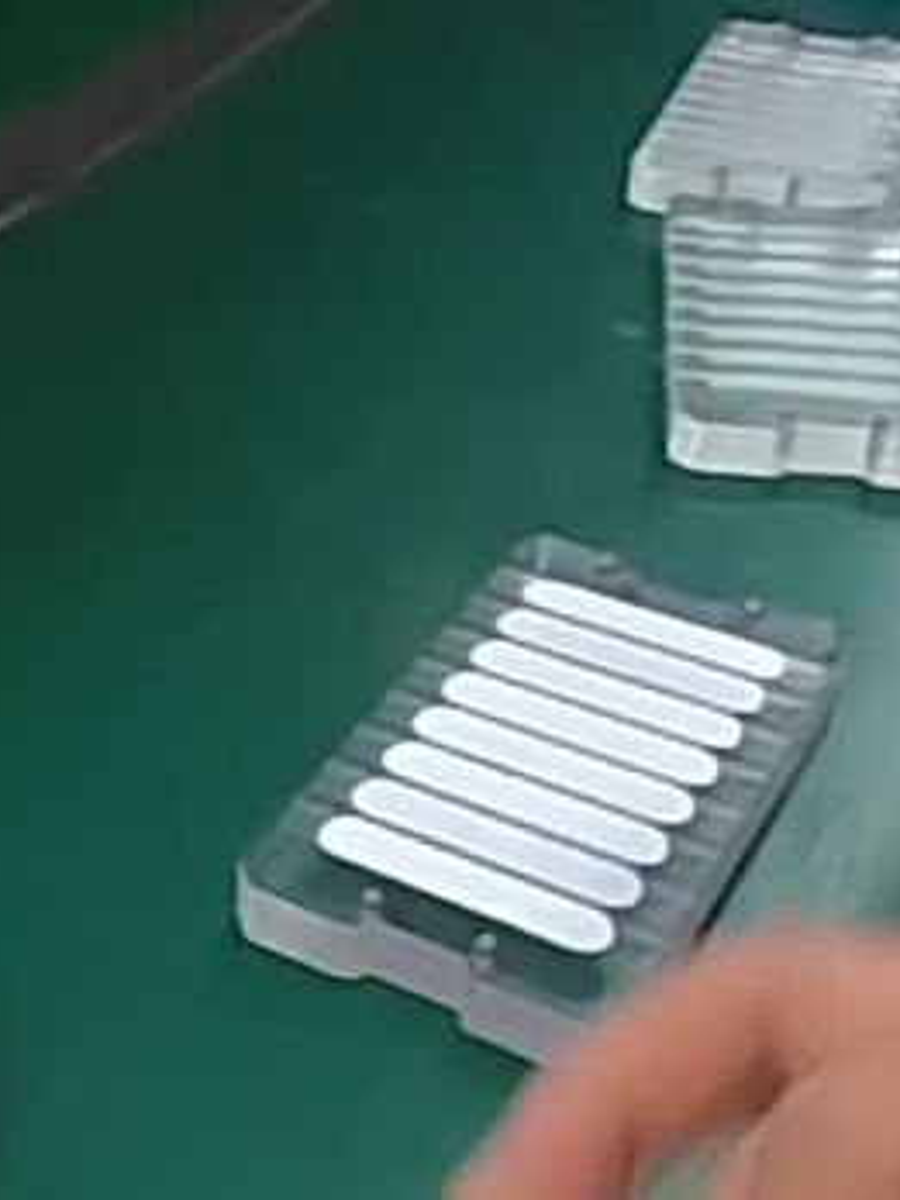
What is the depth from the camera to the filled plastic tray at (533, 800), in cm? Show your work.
Edge pixels: (243, 935), (835, 630)
True size parallel to the image plane ≈ 11.8 cm
Size in pixels = √((835 - 243)² + (935 - 630)²) = 666 px
Focal length ≈ 2140 px
Depth = focal length × true size / size in pixels = 2140 × 11.8 / 666 = 37.9 cm
